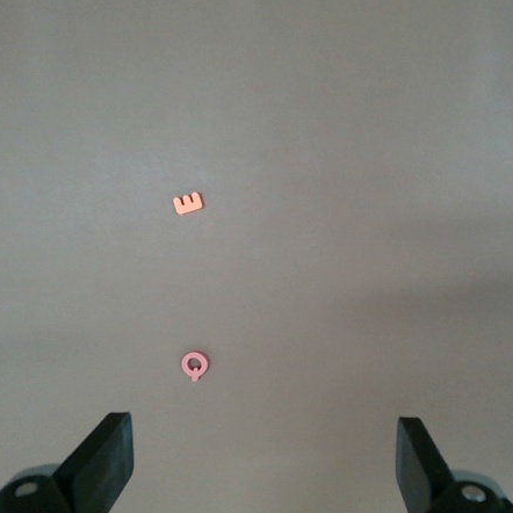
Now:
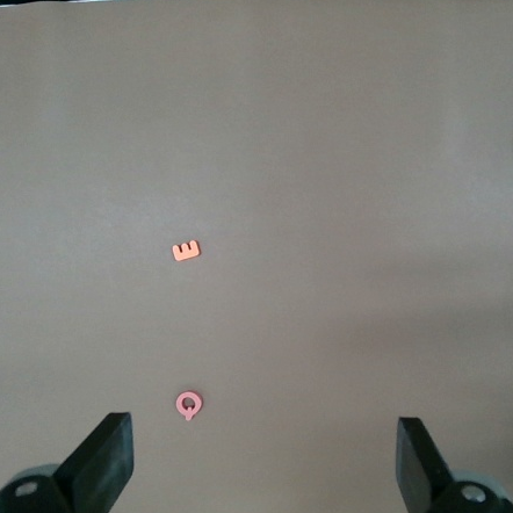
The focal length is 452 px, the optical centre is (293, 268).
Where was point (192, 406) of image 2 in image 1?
[198, 367]
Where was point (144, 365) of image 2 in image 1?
[147, 324]
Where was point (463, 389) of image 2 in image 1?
[486, 352]
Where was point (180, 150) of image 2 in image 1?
[179, 92]
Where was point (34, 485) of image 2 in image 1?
on the gripper
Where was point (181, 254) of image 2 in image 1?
[183, 207]
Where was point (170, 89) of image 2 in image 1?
[166, 23]
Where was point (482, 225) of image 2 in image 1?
out of view
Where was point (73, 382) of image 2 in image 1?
[76, 342]
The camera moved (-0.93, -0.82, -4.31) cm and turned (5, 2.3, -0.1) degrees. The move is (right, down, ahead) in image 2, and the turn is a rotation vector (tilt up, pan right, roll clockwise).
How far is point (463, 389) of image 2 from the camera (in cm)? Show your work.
Same point in image 1: (486, 352)
Lens distortion: small
With the camera's turn undone = (486, 352) rotated by (-5, -2.3, 0.1) degrees = (468, 392)
Parallax in x = 468 - 463 = 5 px, too small to triangulate
Estimated depth: about 60.7 cm
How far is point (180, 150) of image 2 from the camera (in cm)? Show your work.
Same point in image 1: (179, 92)
Lens distortion: small
With the camera's turn undone = (179, 92) rotated by (-5, -2.3, 0.1) degrees = (163, 134)
Parallax in x = 163 - 180 = -17 px
Pixels from centre = 163 - 293 = -130 px
Depth = (focal length * move right - pixels from centre * move ahead) / parallax = (452 * (-0.93) - (-130) * (-4.31)) / (-17) = (-420.36 - 560.3) / (-17) = -980.66 / (-17) = 57.7 cm
